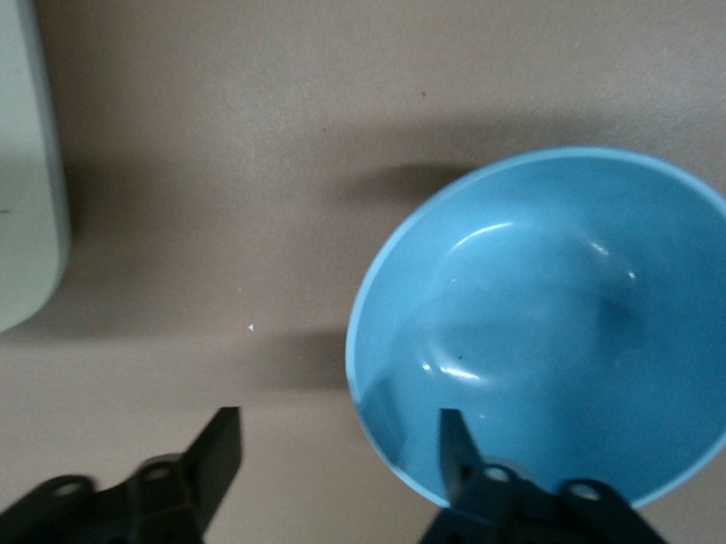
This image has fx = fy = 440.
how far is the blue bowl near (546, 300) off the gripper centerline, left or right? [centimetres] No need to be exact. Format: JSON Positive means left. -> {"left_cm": -9}
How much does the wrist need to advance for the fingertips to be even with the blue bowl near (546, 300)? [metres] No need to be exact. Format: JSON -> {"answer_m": 0.03}
